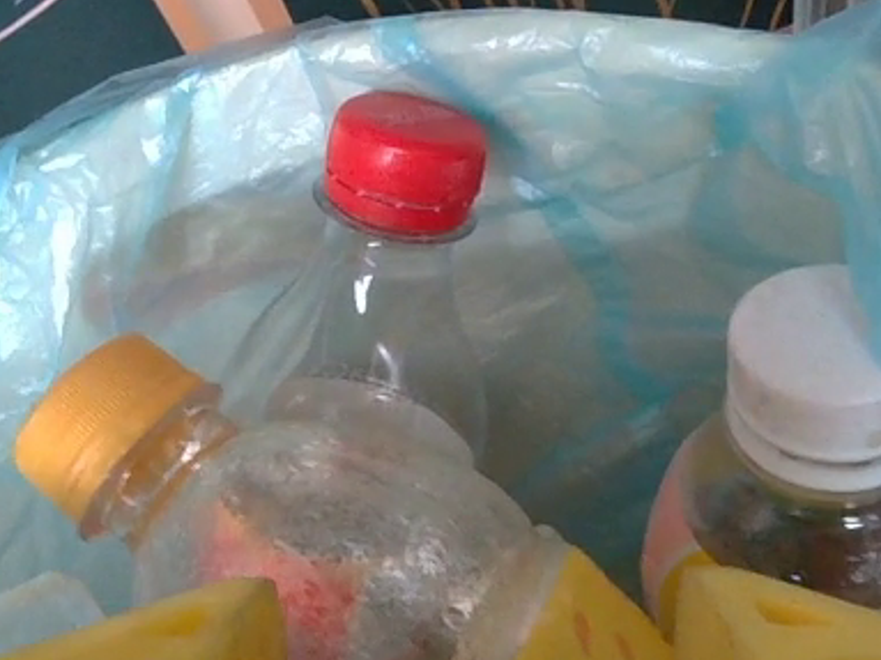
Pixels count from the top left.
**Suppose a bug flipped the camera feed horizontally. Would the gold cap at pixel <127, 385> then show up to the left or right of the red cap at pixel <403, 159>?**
Right

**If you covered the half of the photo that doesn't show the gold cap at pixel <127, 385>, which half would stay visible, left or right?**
Left

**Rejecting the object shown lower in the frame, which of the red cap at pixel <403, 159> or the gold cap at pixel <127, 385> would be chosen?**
The red cap

